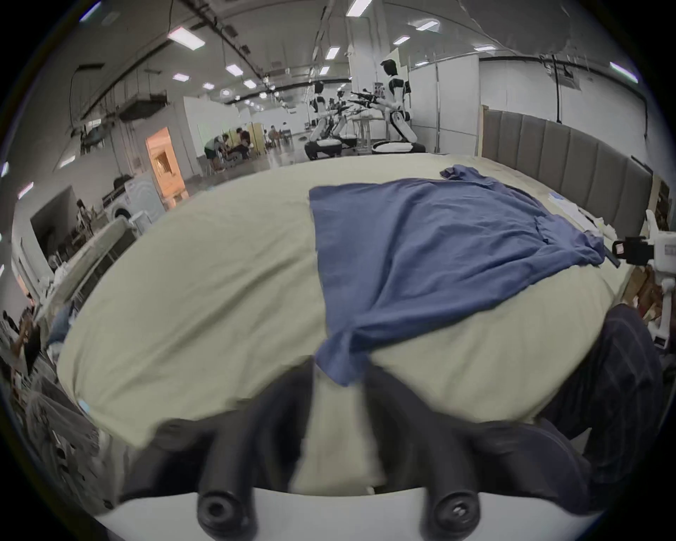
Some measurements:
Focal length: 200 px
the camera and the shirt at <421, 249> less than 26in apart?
yep

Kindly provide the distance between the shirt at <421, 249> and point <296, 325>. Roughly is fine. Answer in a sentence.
The direct distance between the shirt at <421, 249> and point <296, 325> works out to 8in.

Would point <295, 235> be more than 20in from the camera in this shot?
nope

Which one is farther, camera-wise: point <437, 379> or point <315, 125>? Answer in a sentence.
Of point <437, 379> and point <315, 125>, the one sitting further away is point <315, 125>.

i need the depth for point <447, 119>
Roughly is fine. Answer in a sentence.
The range from the camera to point <447, 119> is 91in.

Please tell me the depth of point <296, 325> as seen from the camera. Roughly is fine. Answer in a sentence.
The range from the camera to point <296, 325> is 8in.

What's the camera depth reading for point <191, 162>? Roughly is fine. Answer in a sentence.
Along the camera's viewing axis, point <191, 162> is 196in out.

